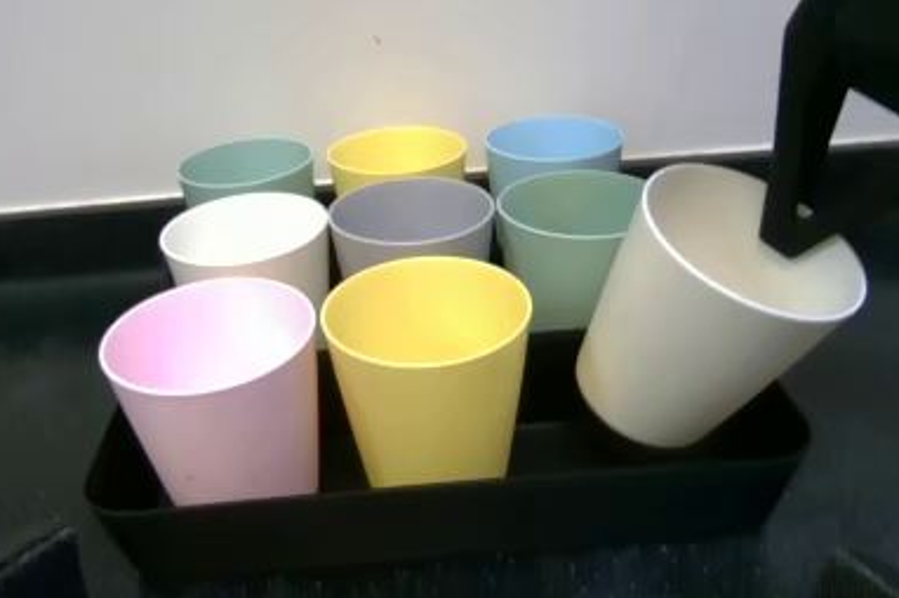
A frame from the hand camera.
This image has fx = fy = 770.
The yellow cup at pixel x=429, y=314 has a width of 6 centimetres.
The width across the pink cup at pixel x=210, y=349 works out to 6 centimetres.
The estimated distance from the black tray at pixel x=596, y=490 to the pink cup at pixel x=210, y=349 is 16 centimetres.
